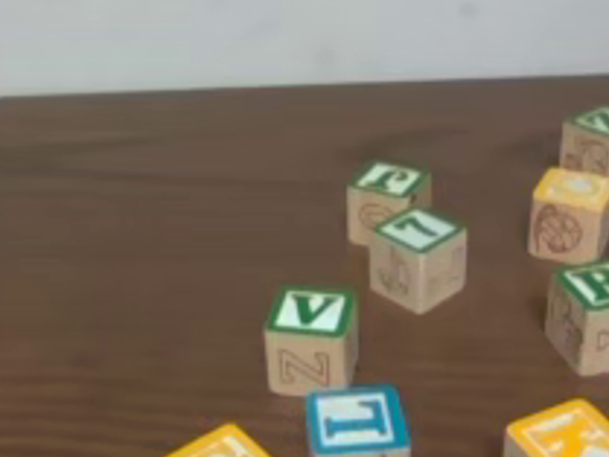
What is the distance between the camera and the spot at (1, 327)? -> 40.8cm
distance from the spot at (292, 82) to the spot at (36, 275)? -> 24.8cm
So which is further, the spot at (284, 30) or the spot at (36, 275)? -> the spot at (284, 30)
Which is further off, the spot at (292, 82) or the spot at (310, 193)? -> the spot at (292, 82)
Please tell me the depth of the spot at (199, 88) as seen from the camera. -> 63.2cm
